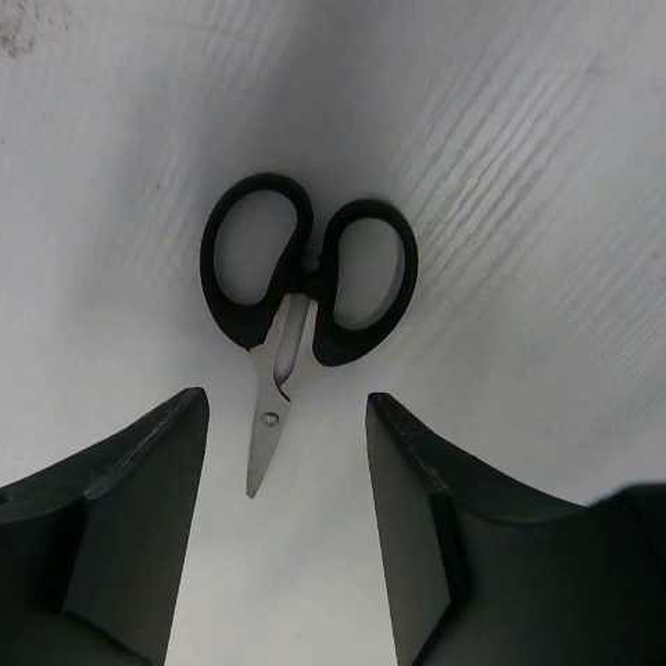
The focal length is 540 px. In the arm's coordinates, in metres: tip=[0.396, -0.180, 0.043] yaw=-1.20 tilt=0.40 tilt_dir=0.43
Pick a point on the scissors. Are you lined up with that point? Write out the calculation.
Scissors: at (254, 326)
Where the gripper would land: (290, 365)
Error right in the image ≈ -0.010 m
Error up in the image ≈ 0.015 m
Image right, in the arm's axes = (cos(yaw), sin(yaw)) = (cos(-1.20), sin(-1.20)) = (0.362, -0.932)
Image up, in the arm's axes = (-sin(yaw), cos(yaw)) = (0.932, 0.362)
Move = error right * image right + error up * image up = -0.010 * (0.362, -0.932) + 0.015 * (0.932, 0.362) = (0.010, 0.015) m
Goal = tip + move = (0.396, -0.180) + (0.010, 0.015) = (0.406, -0.165) m
Length of the move = sqrt(0.010^2 + 0.015^2) = 0.018 m
Lined up (within 0.02 m)? 0.018 < 0.02, so yes
